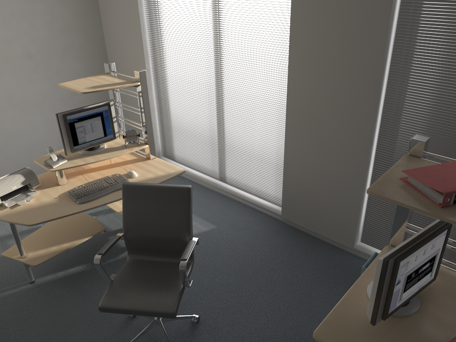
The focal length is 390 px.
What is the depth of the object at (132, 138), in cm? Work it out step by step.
Opposite edges: (122, 136), (139, 136)
Real size ≈ 15.7 cm
Apparent size = 139 - 122 = 17 px
Depth = focal length · real size / apparent size = 390 · 15.7 / 17 = 360.2 cm
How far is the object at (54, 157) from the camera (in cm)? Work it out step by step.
Opposite edges: (47, 147), (65, 162)
Real size ≈ 19.8 cm
Apparent size = √((65 - 47)² + (162 - 147)²) = 23 px
Depth = focal length · real size / apparent size = 390 · 19.8 / 23 = 335.7 cm
